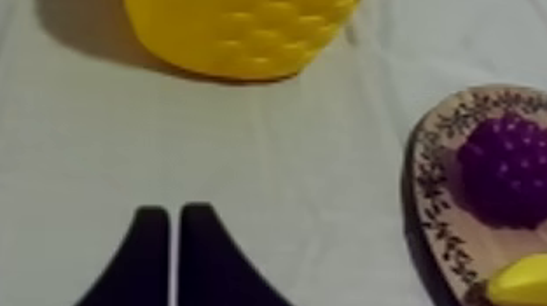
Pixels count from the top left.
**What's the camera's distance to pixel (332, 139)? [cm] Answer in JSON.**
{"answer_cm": 45.7}

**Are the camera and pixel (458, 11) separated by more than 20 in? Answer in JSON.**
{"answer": true}

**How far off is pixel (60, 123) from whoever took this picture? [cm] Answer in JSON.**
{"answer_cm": 38.6}

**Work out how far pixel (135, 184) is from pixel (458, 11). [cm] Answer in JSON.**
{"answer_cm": 42.4}

